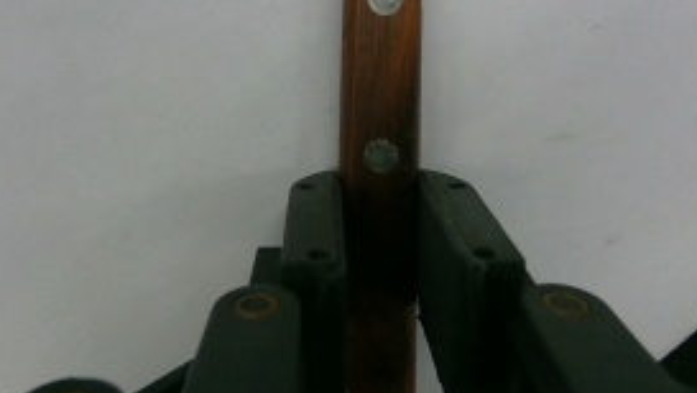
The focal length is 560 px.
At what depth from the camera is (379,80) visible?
8.7 cm

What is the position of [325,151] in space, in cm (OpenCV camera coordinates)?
(-0.5, -0.9, 10.9)

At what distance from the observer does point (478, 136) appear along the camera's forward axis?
0.112 metres

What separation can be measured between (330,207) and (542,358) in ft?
0.120

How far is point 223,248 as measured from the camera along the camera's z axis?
0.112 metres

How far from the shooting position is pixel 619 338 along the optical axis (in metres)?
0.063

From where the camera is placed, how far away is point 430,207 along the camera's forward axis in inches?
3.35

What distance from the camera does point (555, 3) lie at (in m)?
0.107

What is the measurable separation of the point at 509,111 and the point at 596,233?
0.108ft

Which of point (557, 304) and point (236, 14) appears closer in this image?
point (557, 304)

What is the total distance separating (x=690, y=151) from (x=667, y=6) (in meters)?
0.030

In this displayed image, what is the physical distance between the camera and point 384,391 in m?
0.095

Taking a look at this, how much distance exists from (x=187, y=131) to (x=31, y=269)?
0.042 metres

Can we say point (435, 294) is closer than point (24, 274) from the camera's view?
Yes

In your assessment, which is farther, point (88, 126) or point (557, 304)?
point (88, 126)

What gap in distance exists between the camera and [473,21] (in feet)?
0.350

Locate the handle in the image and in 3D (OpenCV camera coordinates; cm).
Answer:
[381, 192], at (0.5, -0.1, 9.1)

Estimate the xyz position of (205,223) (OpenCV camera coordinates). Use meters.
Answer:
(-0.029, 0.005, 0.110)
